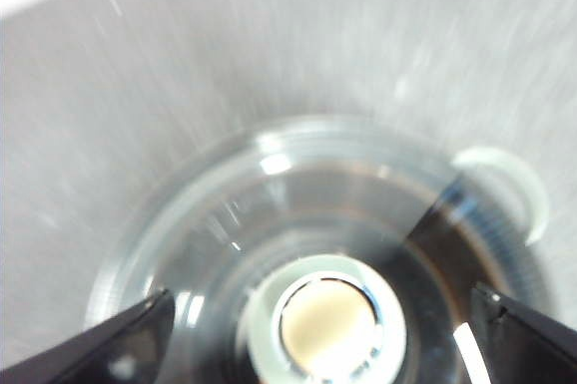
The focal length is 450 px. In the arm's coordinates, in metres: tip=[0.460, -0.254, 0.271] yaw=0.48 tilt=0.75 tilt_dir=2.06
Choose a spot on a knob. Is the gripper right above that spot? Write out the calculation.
Knob: pixel (327, 330)
Spot straight below the gripper: (326, 328)
Error right in the picture ≈ 0.001 m
Error up in the picture ≈ -0.002 m
Picture right, in the arm's axes = (cos(yaw), sin(yaw)) = (cos(0.48), sin(0.48)) = (0.887, 0.462)
Picture up, in the arm's axes = (-sin(yaw), cos(yaw)) = (-0.462, 0.887)
Move = error right × picture right + error up × picture up = 0.001 × (0.887, 0.462) + (-0.002) × (-0.462, 0.887) = (0.002, -0.001) m
Target = tip + move = (0.460, -0.254) + (0.002, -0.001) = (0.462, -0.255) m
Length of the move = √(0.002² + (-0.001)²) = 0.002 m
Lined up (within 0.02 m)? 0.002 < 0.02, so yes
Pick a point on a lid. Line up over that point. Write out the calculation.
Lid: pixel (199, 229)
Spot straight below the gripper: (326, 328)
Error right in the picture ≈ -0.075 m
Error up in the picture ≈ 0.065 m
Picture right, in the arm's axes = (cos(yaw), sin(yaw)) = (cos(0.48), sin(0.48)) = (0.887, 0.462)
Picture up, in the arm's axes = (-sin(yaw), cos(yaw)) = (-0.462, 0.887)
Move = error right × picture right + error up × picture up = -0.075 × (0.887, 0.462) + 0.065 × (-0.462, 0.887) = (-0.097, 0.023) m
Target = tip + move = (0.460, -0.254) + (-0.097, 0.023) = (0.363, -0.231) m
Length of the move = √((-0.097)² + 0.023²) = 0.100 m
Lined up before the move (within 0.02 m)? 0.100 ≥ 0.02, so no
